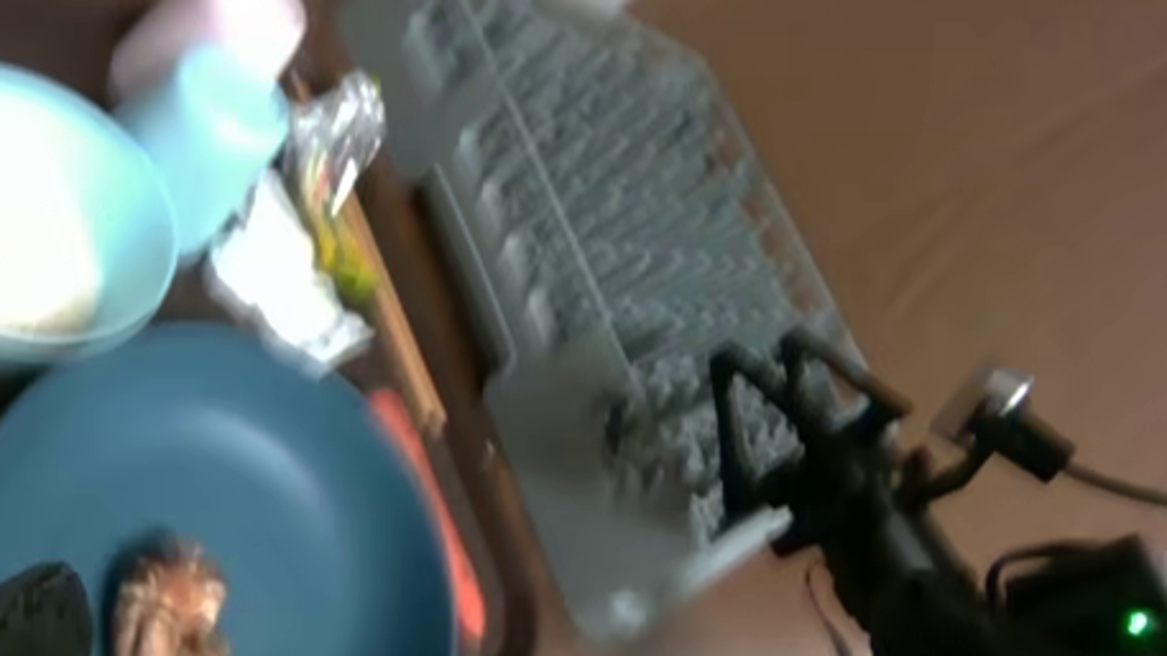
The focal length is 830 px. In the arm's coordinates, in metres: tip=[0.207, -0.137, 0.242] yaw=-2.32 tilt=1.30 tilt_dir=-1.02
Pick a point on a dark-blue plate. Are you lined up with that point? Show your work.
Dark-blue plate: at (180, 440)
Where the gripper would land if lowered straight down: below the image
Gap right in the image ≈ 0.050 m
Gap up in the image ≈ 0.157 m
Image right, in the arm's axes = (cos(yaw), sin(yaw)) = (cos(-2.32), sin(-2.32)) = (-0.681, -0.732)
Image up, in the arm's axes = (-sin(yaw), cos(yaw)) = (0.732, -0.681)
Move = gap right × image right + gap up × image up = 0.050 × (-0.681, -0.732) + 0.157 × (0.732, -0.681) = (0.081, -0.144) m
Target = tip + move = (0.207, -0.137) + (0.081, -0.144) = (0.288, -0.281) m
Distance to move = √(0.081² + (-0.144)²) = 0.165 m
Lined up (within 0.02 m)? 0.165 ≥ 0.02, so no
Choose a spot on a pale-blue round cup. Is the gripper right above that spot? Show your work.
Pale-blue round cup: at (208, 121)
Where the gripper would land if lowered straight down: below the image
Gap right in the image ≈ -0.008 m
Gap up in the image ≈ 0.251 m
Image right, in the arm's axes = (cos(yaw), sin(yaw)) = (cos(-2.32), sin(-2.32)) = (-0.681, -0.732)
Image up, in the arm's axes = (-sin(yaw), cos(yaw)) = (0.732, -0.681)
Move = gap right × image right + gap up × image up = -0.008 × (-0.681, -0.732) + 0.251 × (0.732, -0.681) = (0.189, -0.165) m
Target = tip + move = (0.207, -0.137) + (0.189, -0.165) = (0.396, -0.302) m
Distance to move = √(0.189² + (-0.165)²) = 0.251 m
Lined up (within 0.02 m)? 0.251 ≥ 0.02, so no
